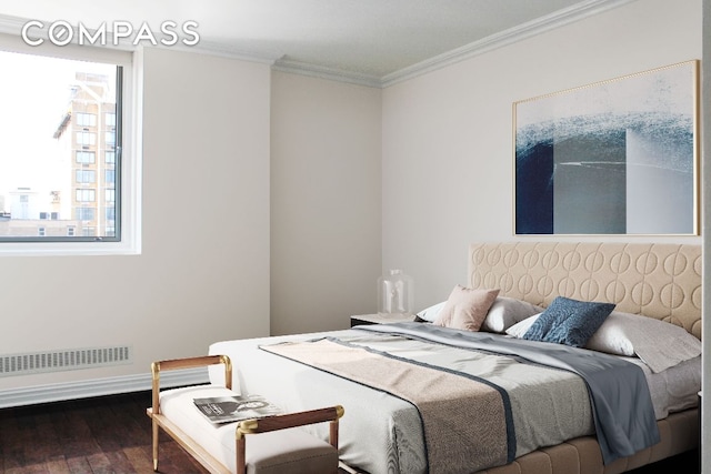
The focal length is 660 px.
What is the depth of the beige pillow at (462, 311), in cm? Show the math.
Edge pixels: (434, 323), (498, 289)
Real size ≈ 44.3 cm
Size in the image = √((498 − 434)² + (323 − 289)²) = 72 px
Depth = focal length × real size / size in the image = 660 × 44.3 / 72 = 406.1 cm
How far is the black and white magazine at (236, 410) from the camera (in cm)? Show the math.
Edge pixels: (199, 411), (276, 406)
Real size ≈ 32.1 cm
Size in the image = √((276 − 199)² + (411 − 406)²) = 77 px
Depth = focal length × real size / size in the image = 660 × 32.1 / 77 = 275.1 cm
